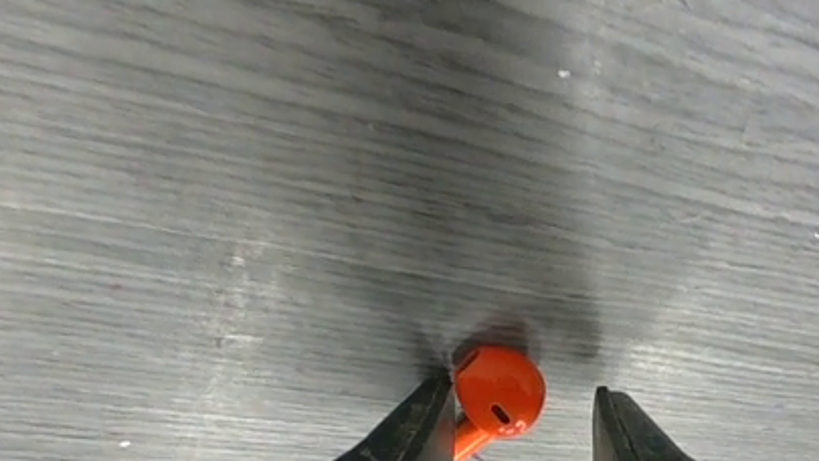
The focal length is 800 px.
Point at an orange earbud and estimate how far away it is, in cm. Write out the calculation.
Location: (500, 385)
Opposite edges: (500, 346), (500, 437)
Size in the image = 437 − 346 = 91 px
Actual size ≈ 1.7 cm
Distance from the camera = focal length × actual size ÷ size in the image = 800 × 1.7 ÷ 91 = 14.9 cm
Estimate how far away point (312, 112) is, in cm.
10.0
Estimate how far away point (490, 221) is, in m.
0.120
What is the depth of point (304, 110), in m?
0.100
